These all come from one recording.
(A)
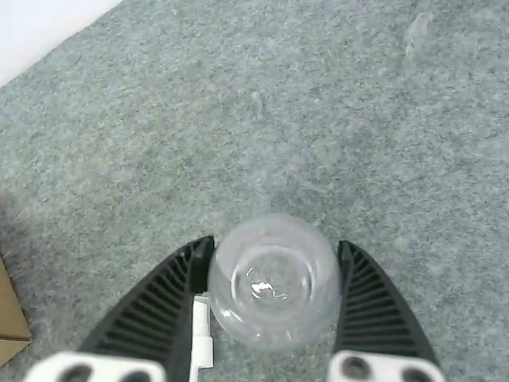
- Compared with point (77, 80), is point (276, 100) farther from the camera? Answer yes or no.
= No.
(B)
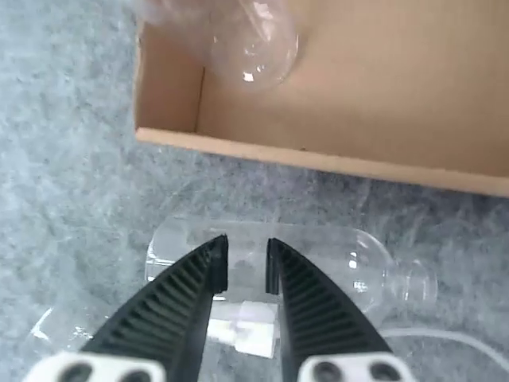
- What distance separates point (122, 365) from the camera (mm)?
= 70
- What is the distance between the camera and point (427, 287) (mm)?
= 160
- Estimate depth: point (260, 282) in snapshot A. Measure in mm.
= 120
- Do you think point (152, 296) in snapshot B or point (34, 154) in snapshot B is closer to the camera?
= point (152, 296) in snapshot B
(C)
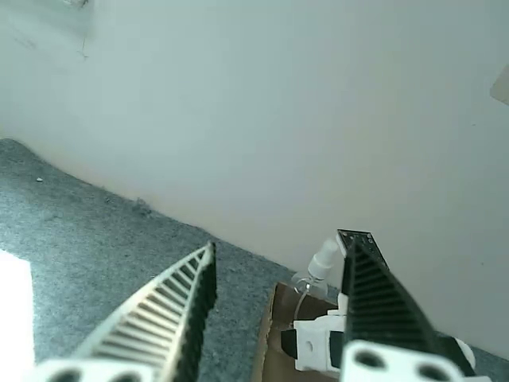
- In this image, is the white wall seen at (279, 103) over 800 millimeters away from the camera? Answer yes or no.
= No.
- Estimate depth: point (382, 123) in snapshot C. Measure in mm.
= 479
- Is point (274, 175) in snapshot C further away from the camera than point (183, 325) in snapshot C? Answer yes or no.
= Yes.
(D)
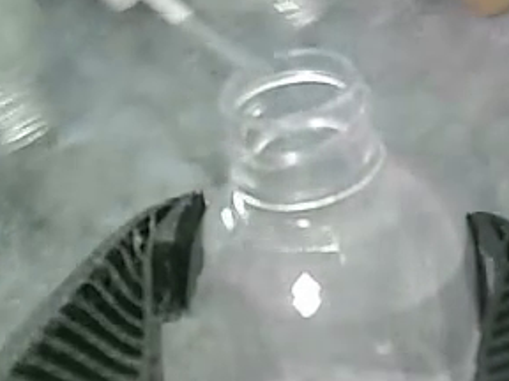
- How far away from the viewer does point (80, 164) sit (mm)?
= 267
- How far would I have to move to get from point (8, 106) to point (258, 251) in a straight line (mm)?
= 161
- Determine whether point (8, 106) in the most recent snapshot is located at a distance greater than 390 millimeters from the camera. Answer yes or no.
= No.
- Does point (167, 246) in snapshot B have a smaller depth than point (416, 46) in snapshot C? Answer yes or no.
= Yes.
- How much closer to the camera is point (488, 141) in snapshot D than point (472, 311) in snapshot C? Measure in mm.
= 271
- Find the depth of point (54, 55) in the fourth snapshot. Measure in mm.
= 271
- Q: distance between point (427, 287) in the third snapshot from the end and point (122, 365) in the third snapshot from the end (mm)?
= 135
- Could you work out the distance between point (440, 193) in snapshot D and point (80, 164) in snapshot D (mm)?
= 122
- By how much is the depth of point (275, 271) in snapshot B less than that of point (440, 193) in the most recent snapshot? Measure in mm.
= 154
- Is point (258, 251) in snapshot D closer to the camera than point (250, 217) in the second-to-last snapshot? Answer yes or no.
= Yes.
